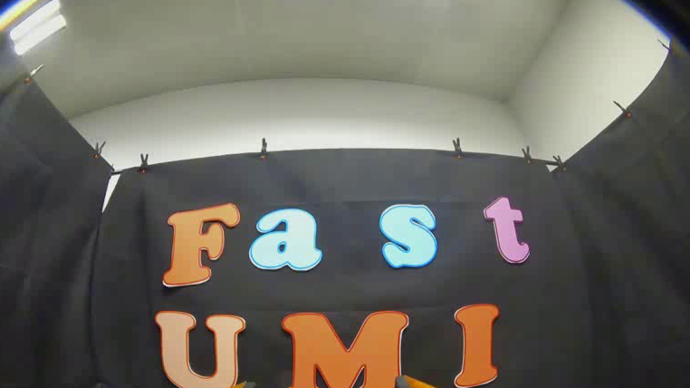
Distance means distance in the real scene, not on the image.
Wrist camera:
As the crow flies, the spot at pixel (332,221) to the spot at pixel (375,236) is 5.7 in.
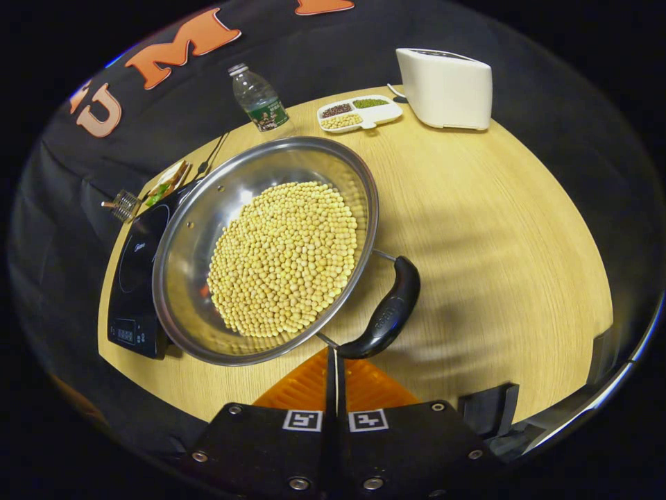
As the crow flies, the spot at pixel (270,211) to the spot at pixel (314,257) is 3.5 in.
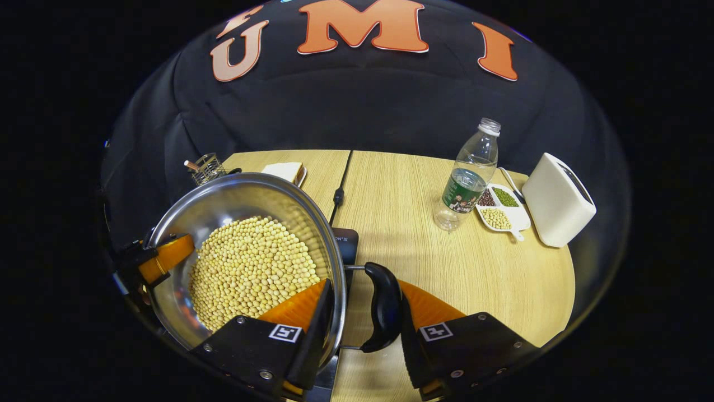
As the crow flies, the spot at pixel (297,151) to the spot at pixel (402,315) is 22.2 in.
